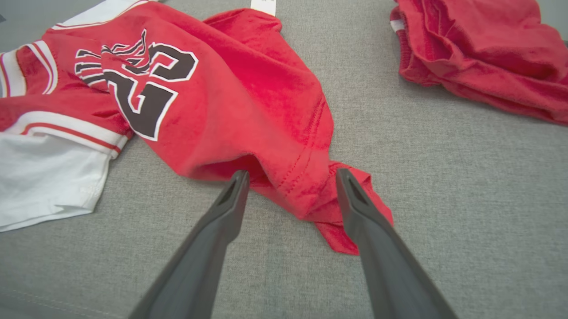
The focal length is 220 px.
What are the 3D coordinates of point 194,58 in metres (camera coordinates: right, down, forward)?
(-0.075, -0.086, 0.185)

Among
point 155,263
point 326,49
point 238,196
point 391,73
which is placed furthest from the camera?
point 326,49

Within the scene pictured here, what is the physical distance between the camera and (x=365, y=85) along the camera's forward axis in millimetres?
191

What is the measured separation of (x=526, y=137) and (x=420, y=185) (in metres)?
0.10

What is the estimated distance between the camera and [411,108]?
17.5cm

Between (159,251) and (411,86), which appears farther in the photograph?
(411,86)

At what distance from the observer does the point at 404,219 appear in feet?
0.46

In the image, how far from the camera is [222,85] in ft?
0.49

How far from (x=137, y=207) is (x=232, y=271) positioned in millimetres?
89

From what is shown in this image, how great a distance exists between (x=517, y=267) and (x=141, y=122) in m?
0.27

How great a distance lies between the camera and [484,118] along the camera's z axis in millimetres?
166

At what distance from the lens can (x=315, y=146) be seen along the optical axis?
0.515 ft

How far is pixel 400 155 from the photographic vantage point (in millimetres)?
159

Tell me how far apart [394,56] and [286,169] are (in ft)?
0.55

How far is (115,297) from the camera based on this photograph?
0.15 meters

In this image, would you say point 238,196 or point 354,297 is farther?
point 354,297

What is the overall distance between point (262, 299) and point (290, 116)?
129 mm

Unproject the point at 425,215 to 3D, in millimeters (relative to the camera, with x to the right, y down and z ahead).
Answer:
(94, 37, 141)

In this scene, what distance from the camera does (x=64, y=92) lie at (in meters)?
0.19

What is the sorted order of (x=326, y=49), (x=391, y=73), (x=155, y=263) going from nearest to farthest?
1. (x=155, y=263)
2. (x=391, y=73)
3. (x=326, y=49)

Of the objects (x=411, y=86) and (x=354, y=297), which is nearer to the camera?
(x=354, y=297)

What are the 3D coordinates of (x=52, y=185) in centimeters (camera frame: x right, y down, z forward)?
(-19.5, 2.3, 17.5)

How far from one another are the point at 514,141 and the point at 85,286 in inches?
13.38
